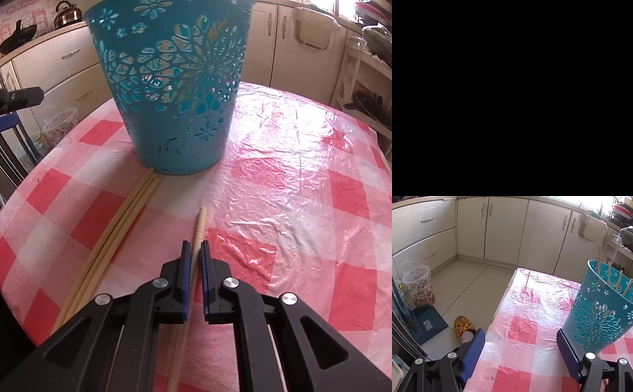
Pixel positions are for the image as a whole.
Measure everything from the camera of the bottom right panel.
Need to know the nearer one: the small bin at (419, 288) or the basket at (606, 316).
The basket.
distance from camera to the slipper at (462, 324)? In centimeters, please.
63.5 cm.
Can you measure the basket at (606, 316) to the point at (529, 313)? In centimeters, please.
17.3 cm.
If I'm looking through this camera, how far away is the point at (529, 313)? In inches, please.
10.9 in.
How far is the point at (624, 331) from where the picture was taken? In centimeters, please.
11.8 cm.
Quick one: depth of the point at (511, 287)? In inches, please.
13.2 in.
